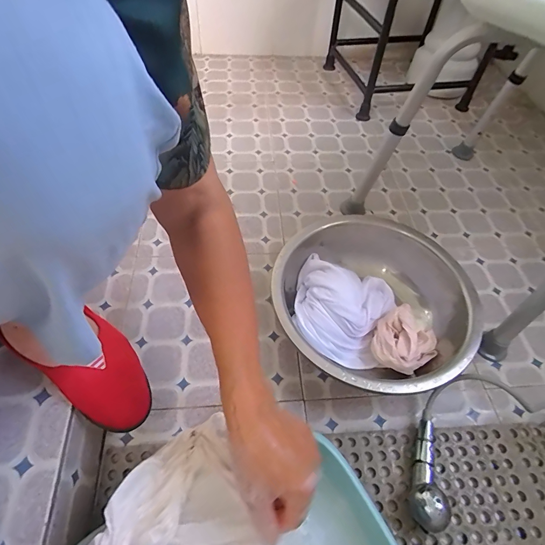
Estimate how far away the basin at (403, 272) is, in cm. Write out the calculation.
Endpoints: (271, 301), (480, 301)
Actual span ≈ 35.6 cm
Span in the image = 480 - 271 = 209 px
Focal length ≈ 340 px
Depth = focal length × actual span / span in the image = 340 × 35.6 / 209 = 57.9 cm
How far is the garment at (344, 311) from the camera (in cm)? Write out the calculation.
Endpoints: (299, 271), (395, 307)
Actual span ≈ 17.4 cm
Span in the image = √((395 - 299)² + (307 - 271)²) = 103 px
Depth = focal length × actual span / span in the image = 340 × 17.4 / 103 = 57.4 cm
